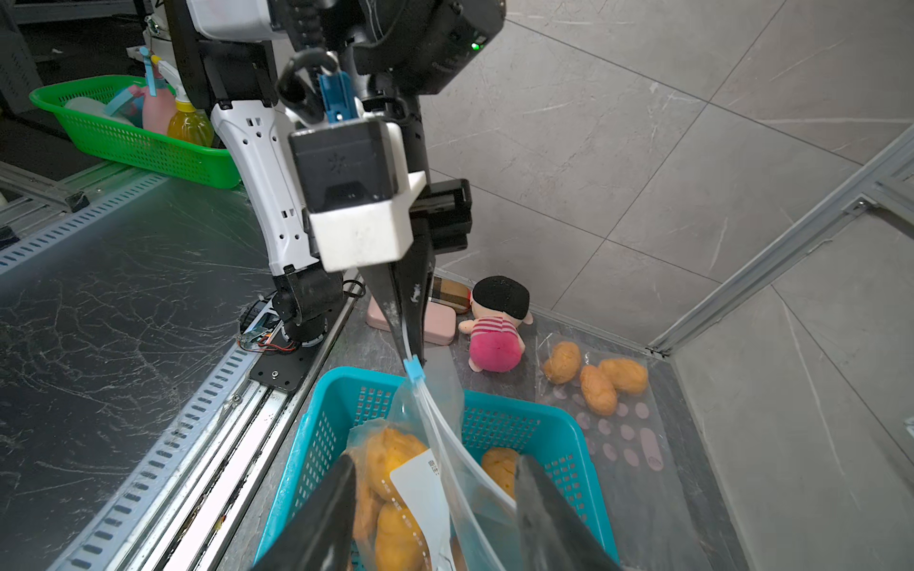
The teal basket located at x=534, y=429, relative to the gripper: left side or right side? Right
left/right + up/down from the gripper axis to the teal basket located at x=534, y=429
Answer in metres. Right 0.130 m and down 0.282 m
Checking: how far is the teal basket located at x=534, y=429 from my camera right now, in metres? 0.451 m
